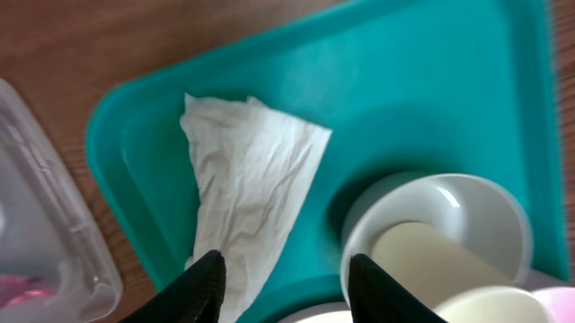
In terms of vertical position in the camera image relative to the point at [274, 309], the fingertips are further up.
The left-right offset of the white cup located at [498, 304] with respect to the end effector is 10.5 cm to the right.
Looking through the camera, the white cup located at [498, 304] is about 14.4 cm away.
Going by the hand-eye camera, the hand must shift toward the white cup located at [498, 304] down.
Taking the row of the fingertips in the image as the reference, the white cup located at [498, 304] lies below it.
